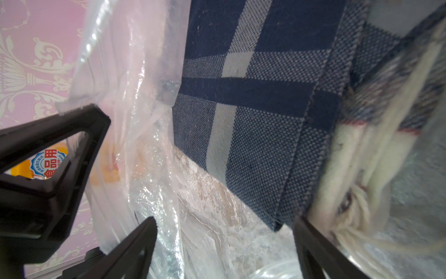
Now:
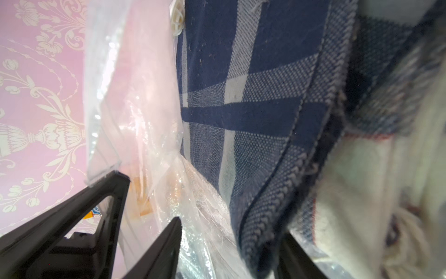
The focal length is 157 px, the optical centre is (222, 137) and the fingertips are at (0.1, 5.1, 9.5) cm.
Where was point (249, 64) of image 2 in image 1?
[257, 42]
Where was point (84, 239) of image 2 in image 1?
[36, 181]
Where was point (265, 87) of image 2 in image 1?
[272, 68]
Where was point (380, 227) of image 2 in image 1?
[338, 196]
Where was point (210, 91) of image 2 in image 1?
[205, 61]
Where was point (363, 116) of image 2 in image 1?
[345, 106]
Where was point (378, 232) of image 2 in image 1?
[336, 200]
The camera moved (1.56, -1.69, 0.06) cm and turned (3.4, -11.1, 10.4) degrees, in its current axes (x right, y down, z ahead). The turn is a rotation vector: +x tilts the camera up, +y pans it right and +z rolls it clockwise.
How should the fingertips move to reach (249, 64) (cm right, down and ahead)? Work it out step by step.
In image 1: (257, 42)
Lens distortion: small, but non-square pixels can throw off triangulation
Depth by eye ≈ 12.4 cm
Right of the camera ≈ 2.2 cm
Down from the camera ≈ -5.4 cm
Offset = (right, down, depth) - fingertips = (2.2, -5.4, 12.4) - (0.1, 5.1, 9.5) = (2.1, -10.5, 2.9) cm
Between the fingers? no
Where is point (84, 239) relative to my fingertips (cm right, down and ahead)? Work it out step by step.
In image 1: (36, 181)
Lens distortion: small, but non-square pixels can throw off triangulation
Depth by eye ≈ 12.7 cm
Right of the camera ≈ -11.2 cm
Down from the camera ≈ 7.7 cm
Offset = (right, down, depth) - fingertips = (-11.2, 7.7, 12.7) - (0.1, 5.1, 9.5) = (-11.3, 2.6, 3.2) cm
Between the fingers? no
